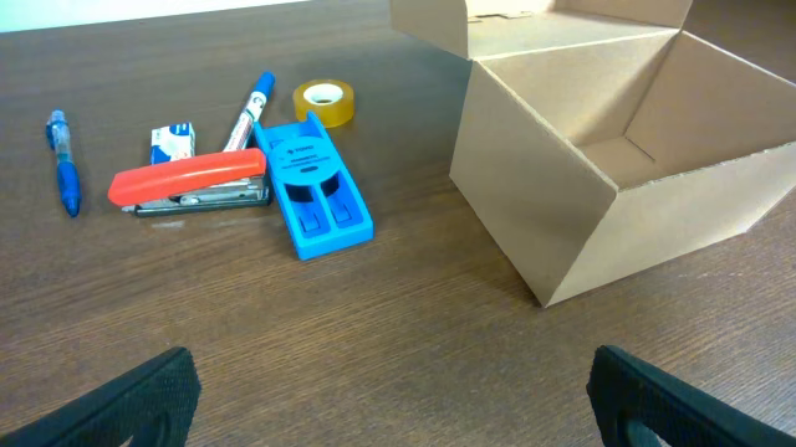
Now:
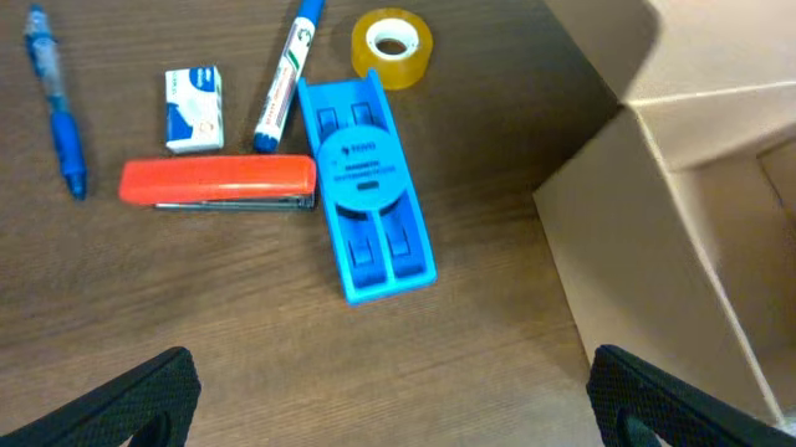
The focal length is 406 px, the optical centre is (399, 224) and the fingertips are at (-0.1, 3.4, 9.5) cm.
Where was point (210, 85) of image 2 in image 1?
[186, 132]
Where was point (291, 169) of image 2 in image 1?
[245, 158]
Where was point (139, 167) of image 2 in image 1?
[124, 174]
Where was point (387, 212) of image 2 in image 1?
[329, 194]
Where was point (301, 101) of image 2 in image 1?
[256, 135]
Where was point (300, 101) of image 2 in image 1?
[255, 135]
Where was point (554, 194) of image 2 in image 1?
[458, 157]
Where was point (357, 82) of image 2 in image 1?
[300, 124]
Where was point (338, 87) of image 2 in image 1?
[286, 127]
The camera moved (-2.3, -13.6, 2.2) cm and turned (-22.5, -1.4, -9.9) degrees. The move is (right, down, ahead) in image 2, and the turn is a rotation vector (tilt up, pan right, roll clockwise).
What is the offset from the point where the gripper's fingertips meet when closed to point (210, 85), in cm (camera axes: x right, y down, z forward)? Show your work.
Same point in image 1: (186, 132)
Lens distortion: small
With the camera's turn undone = (186, 132) rotated by (22.5, 1.4, 9.9) degrees = (193, -105)
Disparity in y = -105 - 85 = -190 px
Pixels from centre = -105 - 224 = -329 px
Depth = (focal length * move down - pixels from centre * move ahead) / disparity = (406 * (-13.6) - (-329) * 2.2) / (-190) = (-5521.6 - (-723.8)) / (-190) = -4797.8 / (-190) = 25.3 cm
Right of the camera ~ -11.9 cm
Down from the camera ~ -8.8 cm
From the fingertips = (right, down, depth) - fingertips = (-11.9, -8.8, 25.3) - (-0.1, 3.4, 9.5) = (-11.8, -12.2, 15.8) cm
Between the fingers? no
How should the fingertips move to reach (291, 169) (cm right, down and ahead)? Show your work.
Same point in image 1: (245, 158)
Lens distortion: small
With the camera's turn undone = (245, 158) rotated by (22.5, 1.4, 9.9) degrees = (262, -56)
Disparity in y = -56 - 169 = -225 px
Pixels from centre = -56 - 224 = -280 px
Depth = (focal length * move down - pixels from centre * move ahead) / disparity = (406 * (-13.6) - (-280) * 2.2) / (-225) = (-5521.6 - (-616)) / (-225) = -4905.6 / (-225) = 21.8 cm
Right of the camera = (x - centre x) * depth / focal length = (291 - 399) * 21.8 / 406 = -5.8 cm
Down from the camera = (y - centre y) * depth / focal length = (169 - 224) * 21.8 / 406 = -3.0 cm
From the fingertips = (right, down, depth) - fingertips = (-5.8, -3.0, 21.8) - (-0.1, 3.4, 9.5) = (-5.7, -6.4, 12.3) cm
Between the fingers? no
